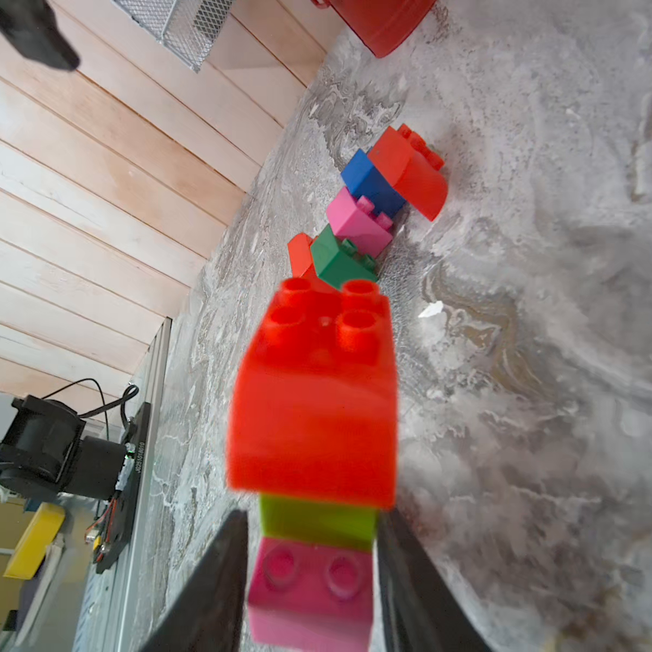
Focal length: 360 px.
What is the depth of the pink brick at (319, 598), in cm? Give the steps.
True span ~ 2.6 cm
Endpoints: (250, 588), (372, 606)
Apparent span = sqrt((372 - 250)**2 + (606 - 588)**2) = 123 px
Depth = focal length * true span / apparent span = 360 * 2.6 / 123 = 7.6 cm
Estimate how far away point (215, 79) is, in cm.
54.3
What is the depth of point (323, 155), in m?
0.37
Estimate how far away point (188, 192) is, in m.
0.60
